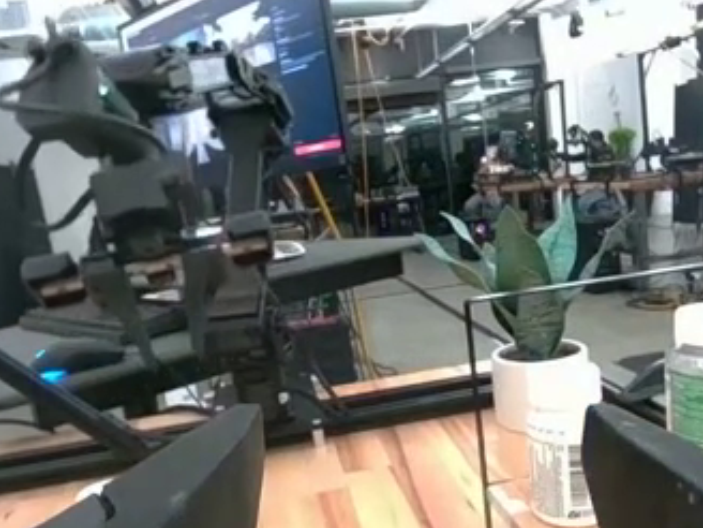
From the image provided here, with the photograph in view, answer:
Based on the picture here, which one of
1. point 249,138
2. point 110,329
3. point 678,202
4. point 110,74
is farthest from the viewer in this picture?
point 678,202

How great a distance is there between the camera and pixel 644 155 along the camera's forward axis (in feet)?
15.392

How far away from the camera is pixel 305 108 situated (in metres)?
1.166

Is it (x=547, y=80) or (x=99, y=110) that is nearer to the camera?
(x=99, y=110)

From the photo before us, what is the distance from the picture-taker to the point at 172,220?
507 millimetres

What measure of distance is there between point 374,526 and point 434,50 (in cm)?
497.6

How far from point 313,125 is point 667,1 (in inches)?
184.16

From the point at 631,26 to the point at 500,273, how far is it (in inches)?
199.58

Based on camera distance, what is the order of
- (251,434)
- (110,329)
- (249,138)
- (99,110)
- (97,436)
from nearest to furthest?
1. (251,434)
2. (99,110)
3. (97,436)
4. (249,138)
5. (110,329)

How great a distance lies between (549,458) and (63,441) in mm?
609

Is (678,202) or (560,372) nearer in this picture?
(560,372)

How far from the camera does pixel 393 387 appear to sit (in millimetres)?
825

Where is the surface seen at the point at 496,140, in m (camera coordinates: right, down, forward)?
(1.076, -0.905, 5.166)

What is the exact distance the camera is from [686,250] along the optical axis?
14.168 ft

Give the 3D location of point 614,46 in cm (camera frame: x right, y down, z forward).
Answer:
(192.1, -158.1, 509.3)

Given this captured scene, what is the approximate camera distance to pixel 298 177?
1246 millimetres

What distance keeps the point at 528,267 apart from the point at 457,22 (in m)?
4.864

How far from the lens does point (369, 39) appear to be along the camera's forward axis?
5.109 m

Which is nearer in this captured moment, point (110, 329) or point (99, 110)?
point (99, 110)

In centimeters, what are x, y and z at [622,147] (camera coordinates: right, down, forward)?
(192.0, -82.0, 489.2)

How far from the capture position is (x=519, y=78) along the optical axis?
5.148 meters

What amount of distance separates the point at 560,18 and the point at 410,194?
1.682m

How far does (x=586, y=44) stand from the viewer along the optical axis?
16.811 feet
